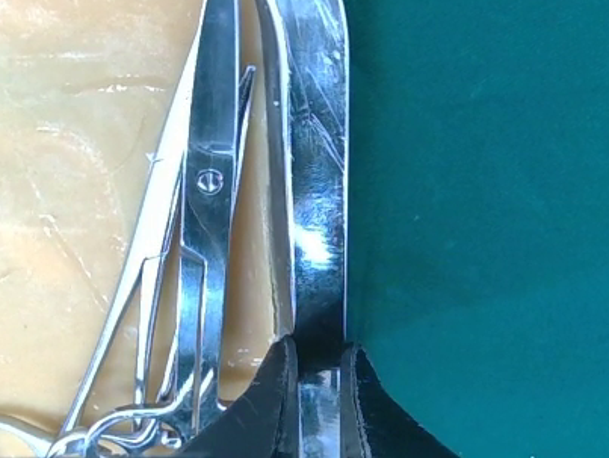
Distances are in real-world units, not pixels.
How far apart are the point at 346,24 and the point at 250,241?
48 mm

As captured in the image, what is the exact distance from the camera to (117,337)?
0.459 ft

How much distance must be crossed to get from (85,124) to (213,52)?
0.096 feet

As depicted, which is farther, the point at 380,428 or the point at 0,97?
the point at 0,97

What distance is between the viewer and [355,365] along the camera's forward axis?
12.2cm

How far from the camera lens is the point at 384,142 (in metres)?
0.128

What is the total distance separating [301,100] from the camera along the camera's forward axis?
0.117 metres

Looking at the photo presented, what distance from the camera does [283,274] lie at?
0.131 metres

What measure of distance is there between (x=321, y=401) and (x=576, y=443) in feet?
0.282

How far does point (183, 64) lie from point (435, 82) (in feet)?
0.165

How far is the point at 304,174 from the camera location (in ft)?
0.399

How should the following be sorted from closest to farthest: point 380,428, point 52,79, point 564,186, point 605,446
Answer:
point 380,428 → point 52,79 → point 564,186 → point 605,446

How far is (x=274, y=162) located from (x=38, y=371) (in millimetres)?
79

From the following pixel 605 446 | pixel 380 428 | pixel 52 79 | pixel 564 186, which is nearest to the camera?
pixel 380 428

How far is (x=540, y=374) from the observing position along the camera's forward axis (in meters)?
0.159

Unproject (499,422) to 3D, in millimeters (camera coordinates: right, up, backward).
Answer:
(57, -56, -166)

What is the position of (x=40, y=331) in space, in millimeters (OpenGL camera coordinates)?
(-62, -24, -140)

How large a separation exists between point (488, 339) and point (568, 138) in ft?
0.181

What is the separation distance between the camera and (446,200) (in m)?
0.137

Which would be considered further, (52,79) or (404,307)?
(404,307)

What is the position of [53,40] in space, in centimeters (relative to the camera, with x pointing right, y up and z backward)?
(-4.5, 3.4, -11.2)

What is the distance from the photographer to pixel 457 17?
0.393 ft

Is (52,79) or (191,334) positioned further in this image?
(191,334)
